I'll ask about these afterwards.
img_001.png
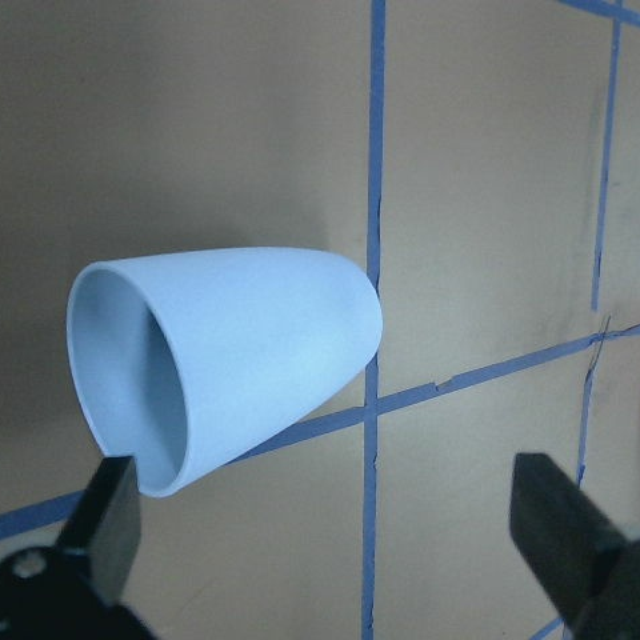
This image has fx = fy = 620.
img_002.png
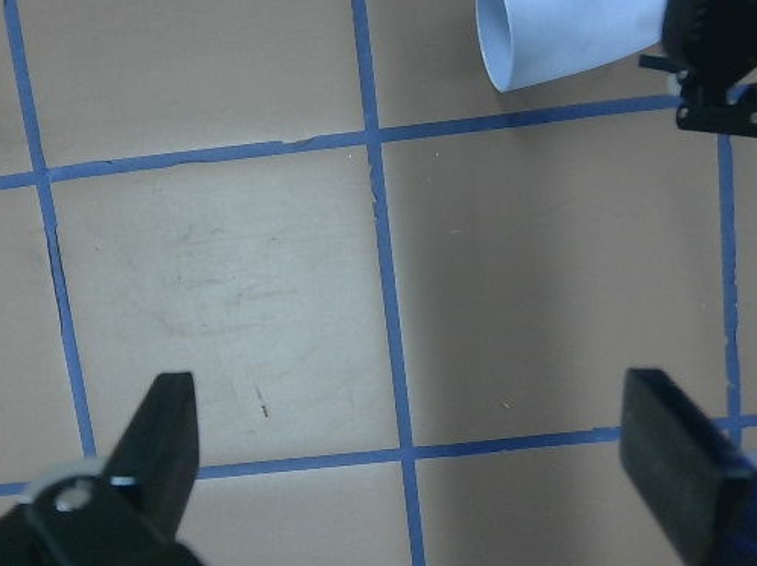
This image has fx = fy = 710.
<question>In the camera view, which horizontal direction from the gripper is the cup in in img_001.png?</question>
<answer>Left</answer>
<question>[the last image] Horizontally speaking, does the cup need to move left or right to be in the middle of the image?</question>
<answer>Left</answer>
